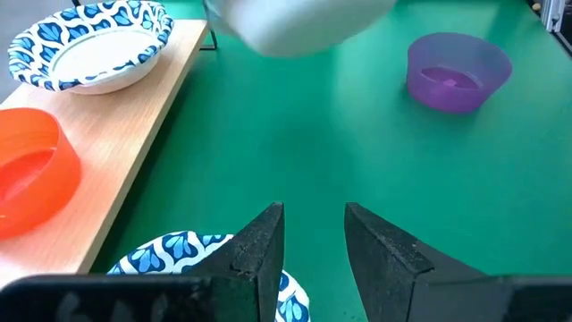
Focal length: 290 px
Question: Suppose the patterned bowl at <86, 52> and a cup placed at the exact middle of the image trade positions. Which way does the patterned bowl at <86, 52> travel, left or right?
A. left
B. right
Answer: B

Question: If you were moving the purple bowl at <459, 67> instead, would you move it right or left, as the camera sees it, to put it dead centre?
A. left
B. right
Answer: A

